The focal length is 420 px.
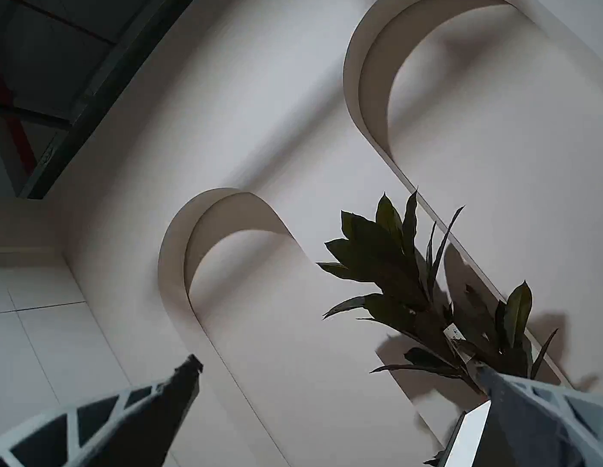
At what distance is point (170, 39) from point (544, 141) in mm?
1826

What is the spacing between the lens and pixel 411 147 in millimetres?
1739

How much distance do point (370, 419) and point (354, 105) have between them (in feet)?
4.47

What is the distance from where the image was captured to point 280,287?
1.99m

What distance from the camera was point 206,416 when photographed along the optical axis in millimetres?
1941

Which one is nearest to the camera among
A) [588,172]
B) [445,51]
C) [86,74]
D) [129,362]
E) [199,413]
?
[588,172]

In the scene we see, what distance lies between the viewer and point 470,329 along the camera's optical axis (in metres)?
1.32

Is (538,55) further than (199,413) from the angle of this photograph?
No

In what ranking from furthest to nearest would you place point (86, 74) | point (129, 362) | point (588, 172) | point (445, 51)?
point (86, 74), point (129, 362), point (445, 51), point (588, 172)

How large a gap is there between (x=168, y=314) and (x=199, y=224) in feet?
1.61

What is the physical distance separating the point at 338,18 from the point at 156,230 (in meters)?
1.30

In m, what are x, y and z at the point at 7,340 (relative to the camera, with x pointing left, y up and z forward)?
(1.328, -0.465, 1.800)

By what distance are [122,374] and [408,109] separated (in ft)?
6.26

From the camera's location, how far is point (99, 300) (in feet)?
7.49

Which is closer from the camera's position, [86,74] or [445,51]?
[445,51]

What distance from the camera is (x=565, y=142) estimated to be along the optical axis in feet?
4.74

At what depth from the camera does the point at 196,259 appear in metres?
2.24

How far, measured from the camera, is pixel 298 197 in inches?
69.14

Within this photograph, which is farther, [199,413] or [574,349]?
[199,413]

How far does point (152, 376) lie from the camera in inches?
82.42

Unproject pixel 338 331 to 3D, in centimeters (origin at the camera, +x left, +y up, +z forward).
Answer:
(-15.5, -43.3, 183.9)

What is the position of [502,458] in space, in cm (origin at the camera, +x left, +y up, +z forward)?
(-14.5, -16.4, 27.2)

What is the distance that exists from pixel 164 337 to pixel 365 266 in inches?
48.82
